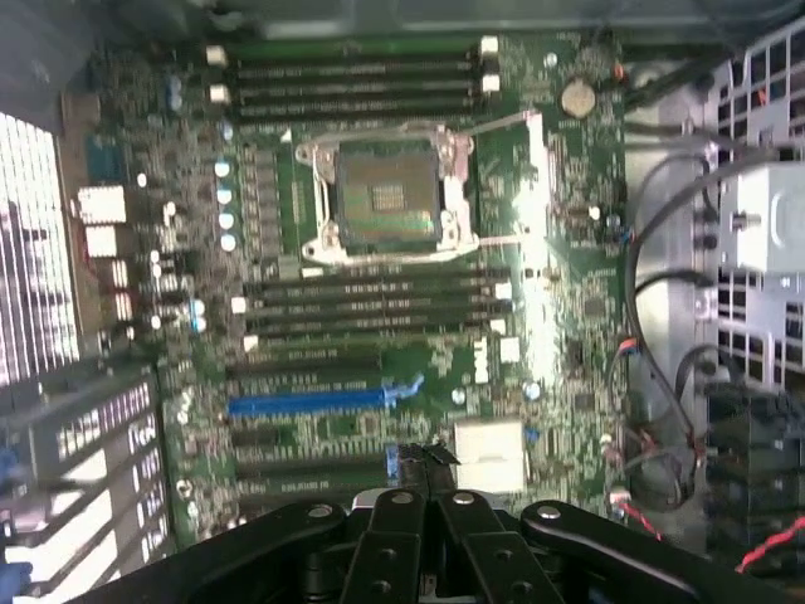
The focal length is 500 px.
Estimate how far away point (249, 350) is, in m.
0.29
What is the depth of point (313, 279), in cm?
28.8
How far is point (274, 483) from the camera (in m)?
0.30
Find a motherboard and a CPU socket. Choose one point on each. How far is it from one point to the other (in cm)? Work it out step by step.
Motherboard: at (381, 233), depth ≈ 28.7 cm
CPU socket: at (393, 206), depth ≈ 28.6 cm
Gap in the image plane ≈ 1.6 cm
Depth gap = 28.7 - 28.6 = 0.1 cm
Distance = sqrt(gap in the image plane^2 + depth gap^2) = sqrt(1.6^2 + 0.1^2) = 1.6 cm
